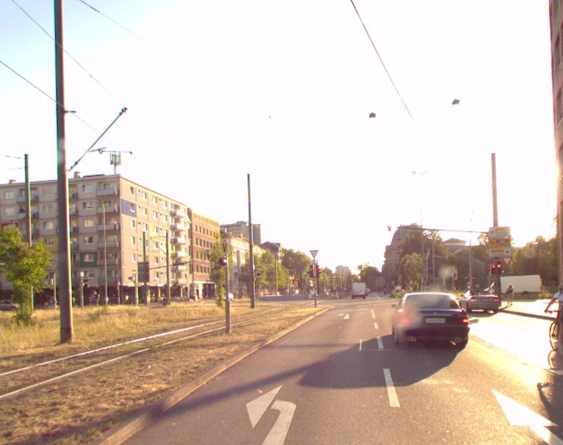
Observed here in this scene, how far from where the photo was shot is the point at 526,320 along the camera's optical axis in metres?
22.1

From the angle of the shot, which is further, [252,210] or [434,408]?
[252,210]

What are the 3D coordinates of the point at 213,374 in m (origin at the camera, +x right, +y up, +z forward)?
(-1.20, -2.65, 8.43)

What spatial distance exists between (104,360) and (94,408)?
5.37 m

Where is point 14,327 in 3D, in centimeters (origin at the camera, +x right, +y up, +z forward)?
(-1177, -459, 2137)

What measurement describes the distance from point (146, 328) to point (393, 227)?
23866mm

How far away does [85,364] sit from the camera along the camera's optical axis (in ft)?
34.4

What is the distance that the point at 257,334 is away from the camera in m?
15.3

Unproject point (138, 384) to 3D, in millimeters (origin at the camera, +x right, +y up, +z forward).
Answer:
(-2182, -2450, 7283)

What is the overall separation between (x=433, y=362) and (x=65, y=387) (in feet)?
22.9

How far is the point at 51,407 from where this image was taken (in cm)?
587

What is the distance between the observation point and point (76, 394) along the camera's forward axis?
6.82 meters

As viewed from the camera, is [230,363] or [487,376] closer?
[487,376]

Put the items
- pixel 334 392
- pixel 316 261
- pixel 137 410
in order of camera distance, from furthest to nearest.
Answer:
pixel 316 261
pixel 334 392
pixel 137 410

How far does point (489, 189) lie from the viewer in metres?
38.1

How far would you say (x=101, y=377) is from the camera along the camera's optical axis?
8.18m

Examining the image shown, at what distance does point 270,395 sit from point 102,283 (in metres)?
78.3

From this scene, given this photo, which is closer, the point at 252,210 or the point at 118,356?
the point at 118,356

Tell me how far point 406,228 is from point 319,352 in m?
29.1

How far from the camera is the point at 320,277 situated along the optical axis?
40177 mm

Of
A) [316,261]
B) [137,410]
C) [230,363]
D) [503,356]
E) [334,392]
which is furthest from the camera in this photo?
[316,261]

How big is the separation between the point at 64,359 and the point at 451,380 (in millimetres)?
8561

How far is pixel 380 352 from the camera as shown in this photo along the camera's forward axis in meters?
11.5
